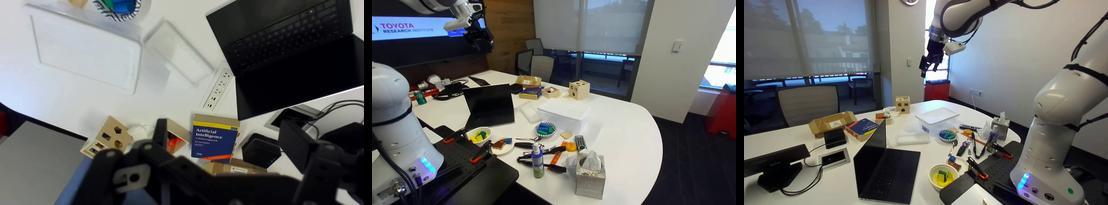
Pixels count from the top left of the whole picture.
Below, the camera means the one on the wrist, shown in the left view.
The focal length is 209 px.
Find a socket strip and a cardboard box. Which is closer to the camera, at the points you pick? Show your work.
Socket strip: at (216, 88), depth ≈ 75.9 cm
Cardboard box: at (237, 168), depth ≈ 91.7 cm
Depths: 75.9 < 91.7
Closer to the camera: socket strip
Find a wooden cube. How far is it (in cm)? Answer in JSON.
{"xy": [112, 134], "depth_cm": 89.1}
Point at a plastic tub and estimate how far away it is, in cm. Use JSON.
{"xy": [85, 51], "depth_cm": 61.6}
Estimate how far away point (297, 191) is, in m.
0.076
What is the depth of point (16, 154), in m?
1.981
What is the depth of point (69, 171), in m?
2.086
